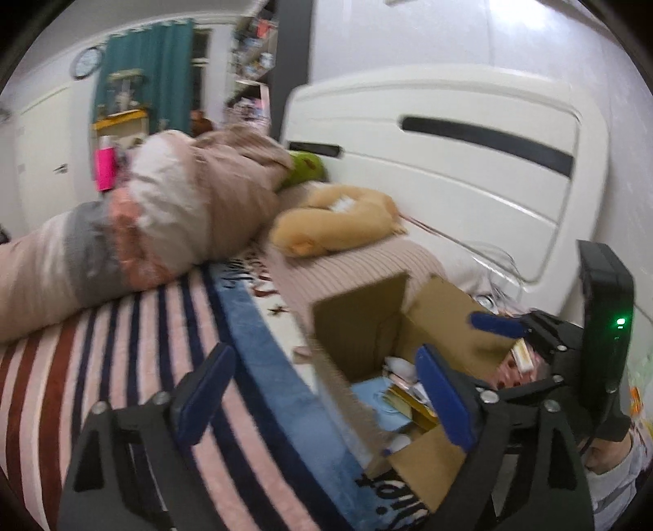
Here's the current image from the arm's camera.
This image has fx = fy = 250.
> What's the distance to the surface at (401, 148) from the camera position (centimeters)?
Somewhere near 67.6cm.
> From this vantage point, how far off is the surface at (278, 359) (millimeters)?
392mm.
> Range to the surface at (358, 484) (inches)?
Its depth is about 8.8in.
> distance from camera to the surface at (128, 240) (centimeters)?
Roughly 44.5cm.
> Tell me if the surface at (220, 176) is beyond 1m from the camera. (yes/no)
No.
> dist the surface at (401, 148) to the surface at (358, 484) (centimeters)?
That's roughly 81.5cm.
